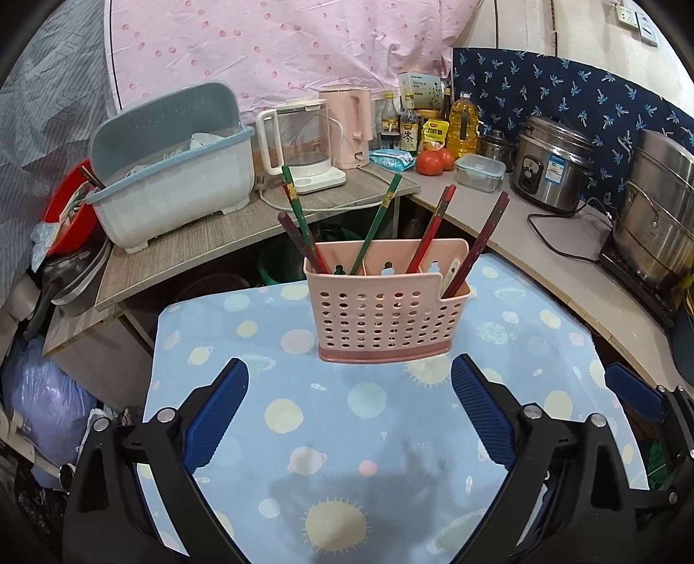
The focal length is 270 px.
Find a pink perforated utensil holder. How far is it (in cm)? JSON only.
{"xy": [372, 316], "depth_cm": 28.9}
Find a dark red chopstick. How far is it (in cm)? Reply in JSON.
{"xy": [502, 202], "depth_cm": 26.3}
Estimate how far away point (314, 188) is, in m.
0.605
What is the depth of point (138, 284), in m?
0.394
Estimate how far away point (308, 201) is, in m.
0.580
